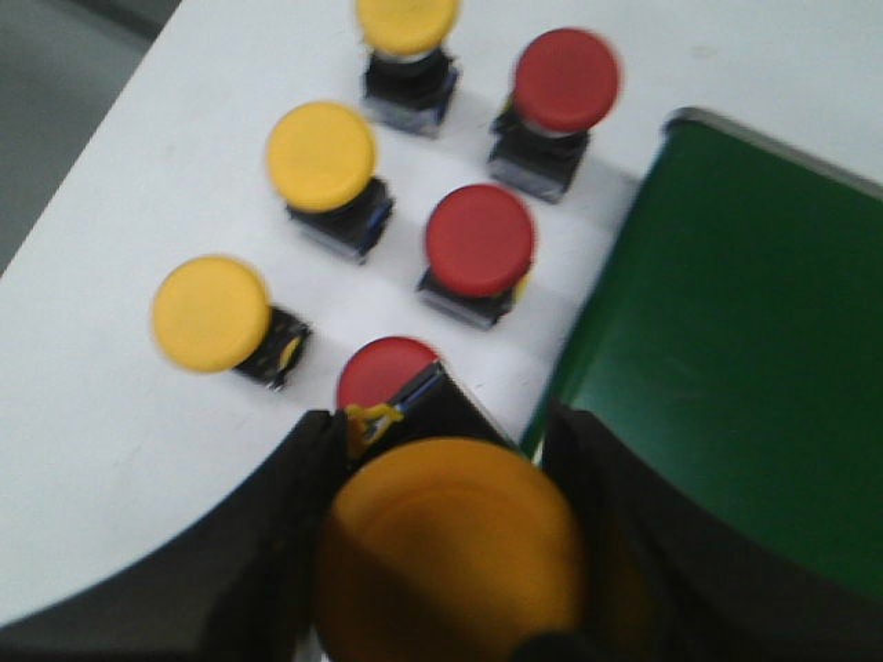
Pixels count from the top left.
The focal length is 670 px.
How wide must the gripper open to fit around the yellow button seen at (213, 302), in cm?
=> I'd put it at 3.7 cm.
From this vantage point, how far off is the yellow button seen at (213, 302), in cm?
=> Roughly 22.2 cm from the viewpoint.
Range to the dark red button seen at (566, 90), in cm?
=> 23.5 cm, roughly.
